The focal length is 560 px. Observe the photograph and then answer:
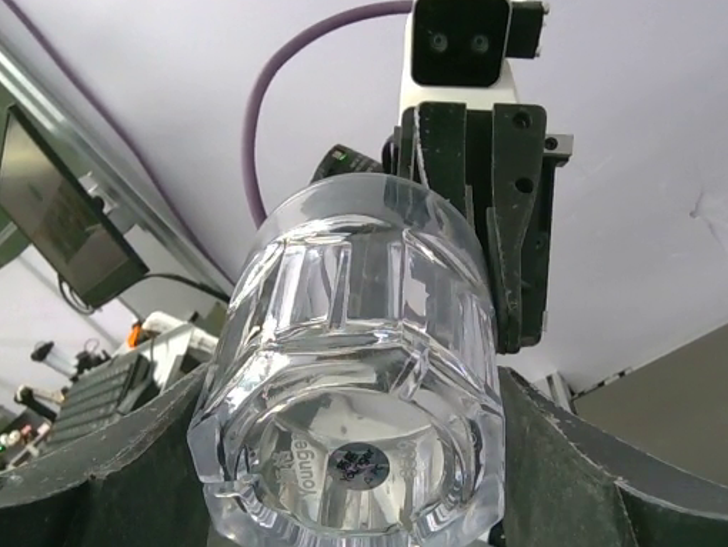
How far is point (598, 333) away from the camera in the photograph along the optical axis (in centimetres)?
76.7

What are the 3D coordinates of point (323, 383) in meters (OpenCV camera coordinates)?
(-0.008, 0.021, 0.106)

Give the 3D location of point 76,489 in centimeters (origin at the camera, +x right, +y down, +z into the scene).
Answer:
(-3.8, 2.8, 7.2)

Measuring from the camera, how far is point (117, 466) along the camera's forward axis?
0.082 m

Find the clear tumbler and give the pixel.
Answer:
(351, 426)

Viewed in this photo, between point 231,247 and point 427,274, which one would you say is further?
point 231,247

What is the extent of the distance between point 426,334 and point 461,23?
0.180 m

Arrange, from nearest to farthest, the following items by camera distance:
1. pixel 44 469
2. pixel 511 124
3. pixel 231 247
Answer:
pixel 44 469
pixel 511 124
pixel 231 247

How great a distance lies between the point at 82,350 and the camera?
3.466m

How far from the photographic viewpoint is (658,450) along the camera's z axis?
591 mm

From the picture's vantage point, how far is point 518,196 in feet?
0.684

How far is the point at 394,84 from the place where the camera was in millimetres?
645

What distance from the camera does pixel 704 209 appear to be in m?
0.675

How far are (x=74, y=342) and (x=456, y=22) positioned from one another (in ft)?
12.242

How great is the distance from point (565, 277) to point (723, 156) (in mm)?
226

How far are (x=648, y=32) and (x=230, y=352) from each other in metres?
0.647

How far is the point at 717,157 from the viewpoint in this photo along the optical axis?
647mm

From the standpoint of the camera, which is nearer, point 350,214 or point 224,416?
point 224,416
